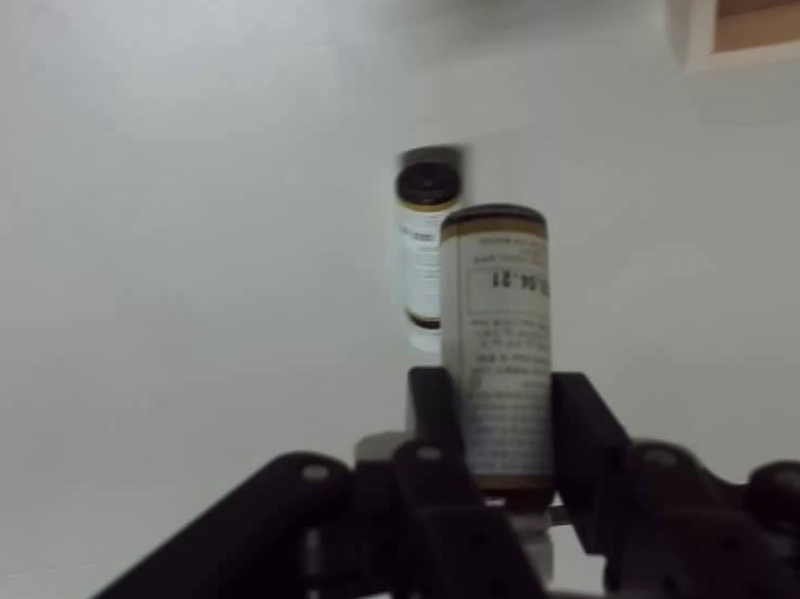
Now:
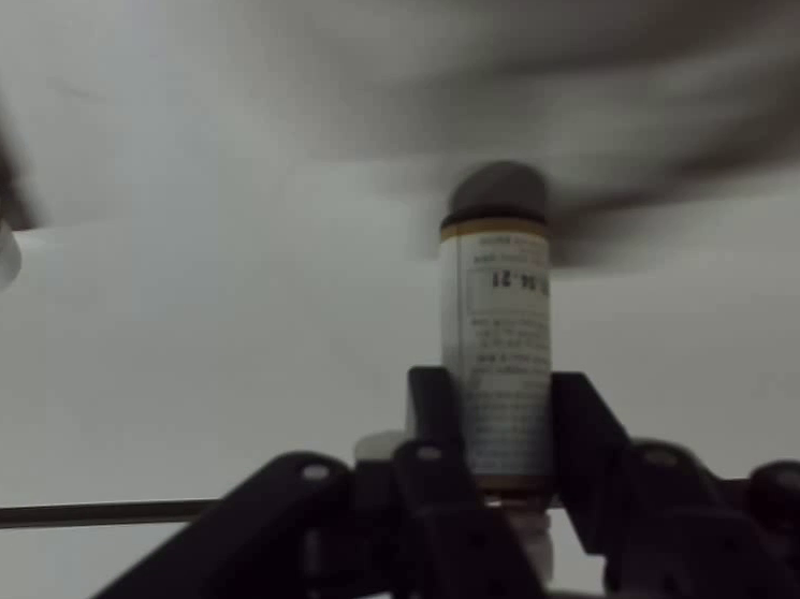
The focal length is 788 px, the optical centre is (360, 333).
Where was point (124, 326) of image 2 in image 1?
hidden
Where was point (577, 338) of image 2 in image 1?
[779, 361]
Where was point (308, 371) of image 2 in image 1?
hidden
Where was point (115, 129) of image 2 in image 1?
hidden
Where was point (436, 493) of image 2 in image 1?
on the gripper
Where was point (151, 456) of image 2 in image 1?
hidden
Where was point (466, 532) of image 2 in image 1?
on the gripper
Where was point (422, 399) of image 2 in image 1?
on the gripper
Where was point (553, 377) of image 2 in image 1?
on the gripper
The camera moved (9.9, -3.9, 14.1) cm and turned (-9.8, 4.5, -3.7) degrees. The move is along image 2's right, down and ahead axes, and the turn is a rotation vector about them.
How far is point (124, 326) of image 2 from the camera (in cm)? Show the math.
Same point in image 1: hidden, so can't triangulate
Depth ≈ 22.5 cm
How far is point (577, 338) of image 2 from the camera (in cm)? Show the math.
Same point in image 1: (779, 361)
Lens distortion: small
Corrected for the turn = (779, 361) rotated by (9.8, -4.5, 3.7) degrees = (706, 251)
Disparity in x = 706 - 577 = 129 px
Pixels from centre = 706 - 360 = 346 px
Depth = (focal length · move right - pixels from centre · move ahead) / disparity = (788 · 9.9 - 346 · 14.1) / 129 = (7801.2 - 4878.6) / 129 = 2922.6 / 129 = 22.7 cm
